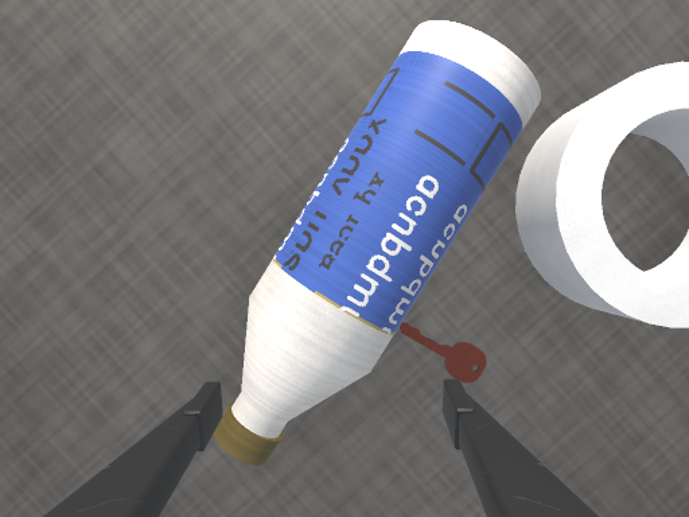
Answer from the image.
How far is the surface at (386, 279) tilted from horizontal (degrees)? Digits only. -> 24
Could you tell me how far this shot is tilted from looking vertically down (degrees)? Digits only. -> 2
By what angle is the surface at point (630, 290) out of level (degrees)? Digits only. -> 0
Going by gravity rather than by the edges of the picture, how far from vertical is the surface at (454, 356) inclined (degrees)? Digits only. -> 87
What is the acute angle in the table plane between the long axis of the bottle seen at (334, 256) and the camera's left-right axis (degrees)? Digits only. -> 58
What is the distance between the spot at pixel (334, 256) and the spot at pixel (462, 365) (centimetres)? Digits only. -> 11
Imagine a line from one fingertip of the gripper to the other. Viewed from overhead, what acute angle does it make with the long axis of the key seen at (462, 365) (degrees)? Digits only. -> 31
